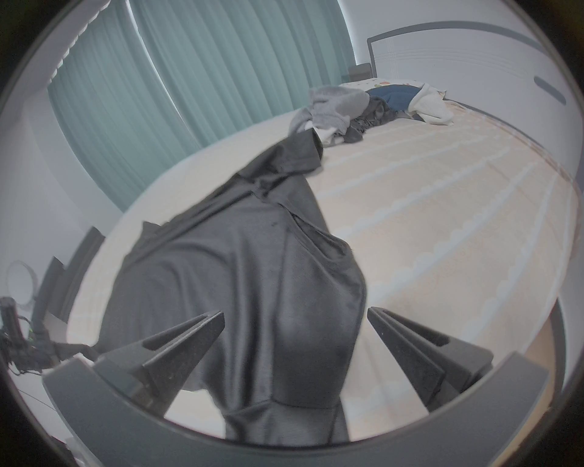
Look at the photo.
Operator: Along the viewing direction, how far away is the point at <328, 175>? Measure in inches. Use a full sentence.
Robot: The point at <328, 175> has a depth from the camera of 10.2 in.
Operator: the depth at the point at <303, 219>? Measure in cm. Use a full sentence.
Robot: The camera is separated from the point at <303, 219> by 17.3 cm.
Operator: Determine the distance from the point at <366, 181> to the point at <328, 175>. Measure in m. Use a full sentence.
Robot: A string stretched from the point at <366, 181> to the point at <328, 175> would measure 0.067 m.
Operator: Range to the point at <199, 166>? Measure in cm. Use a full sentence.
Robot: From the lens, the point at <199, 166> is about 63.8 cm away.
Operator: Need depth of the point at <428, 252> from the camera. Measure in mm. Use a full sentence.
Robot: From the viewpoint of this photo, the point at <428, 252> is 127 mm away.
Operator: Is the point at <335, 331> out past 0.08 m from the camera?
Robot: yes
